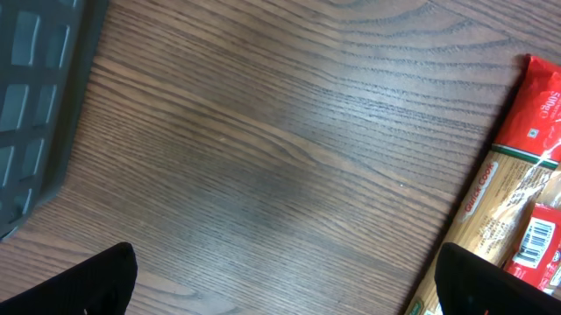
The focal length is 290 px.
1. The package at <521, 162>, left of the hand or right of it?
Easy: right.
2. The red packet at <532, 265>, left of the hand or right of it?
Easy: right.
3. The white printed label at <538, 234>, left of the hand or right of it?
Easy: right.
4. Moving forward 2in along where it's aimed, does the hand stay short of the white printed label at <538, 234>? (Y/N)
Y
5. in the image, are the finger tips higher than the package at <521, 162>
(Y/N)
N.
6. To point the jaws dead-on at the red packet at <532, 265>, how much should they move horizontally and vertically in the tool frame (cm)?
It's 16.8cm right and 7.5cm down in the gripper's frame.
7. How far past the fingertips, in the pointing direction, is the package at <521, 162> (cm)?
Looks like 10.5cm.
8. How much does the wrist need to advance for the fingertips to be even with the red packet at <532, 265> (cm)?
The red packet at <532, 265>: 6.7cm.
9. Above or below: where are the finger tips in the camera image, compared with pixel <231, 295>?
In the camera image, the finger tips are above pixel <231, 295>.
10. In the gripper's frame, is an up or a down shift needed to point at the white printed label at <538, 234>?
You'd move down.
